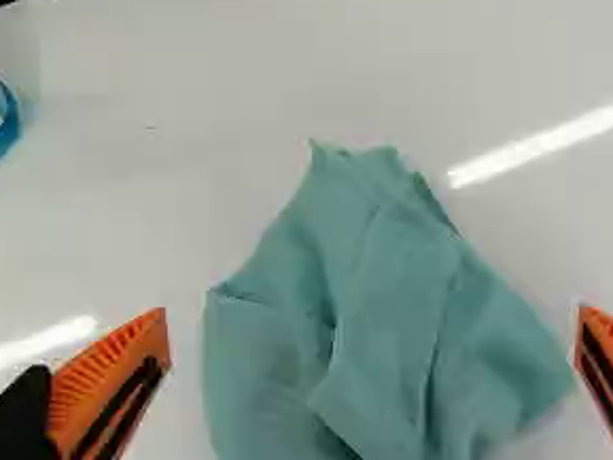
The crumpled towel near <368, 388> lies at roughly 24 centimetres from the camera.
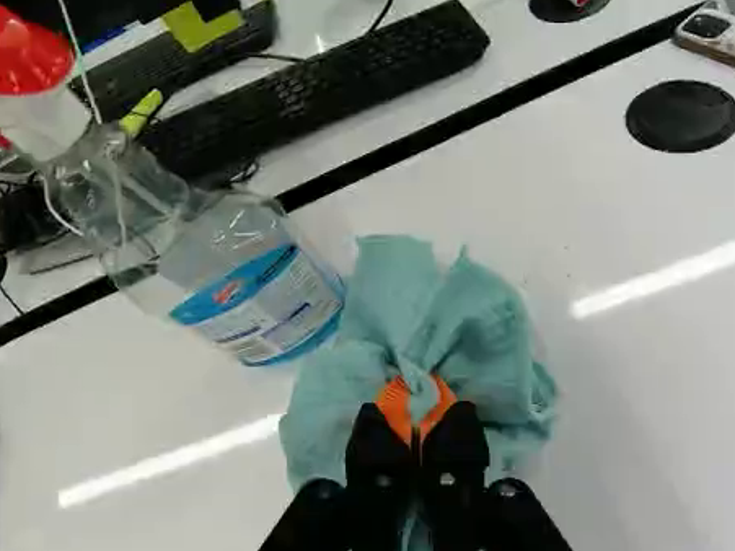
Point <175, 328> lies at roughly 41 centimetres from the camera.
